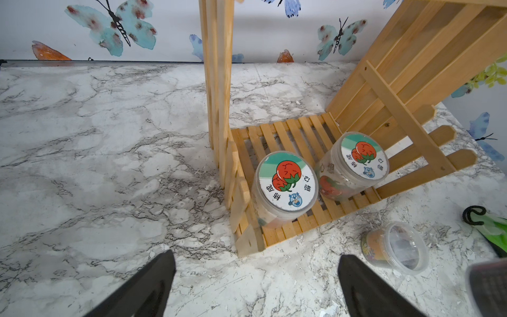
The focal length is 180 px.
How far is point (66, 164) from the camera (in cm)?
28.5
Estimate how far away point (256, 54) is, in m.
0.49
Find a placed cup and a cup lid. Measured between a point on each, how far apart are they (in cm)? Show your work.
Placed cup: pixel (393, 247), depth ≈ 26.4 cm
Cup lid: pixel (287, 183), depth ≈ 22.4 cm
Gap in the image plane ≈ 18.9 cm
Depth gap = 26.4 − 22.4 = 4.0 cm
Total distance = √(gap in the image plane² + depth gap²) = √(18.9² + 4.0²) = 19.3 cm
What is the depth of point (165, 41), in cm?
40.8
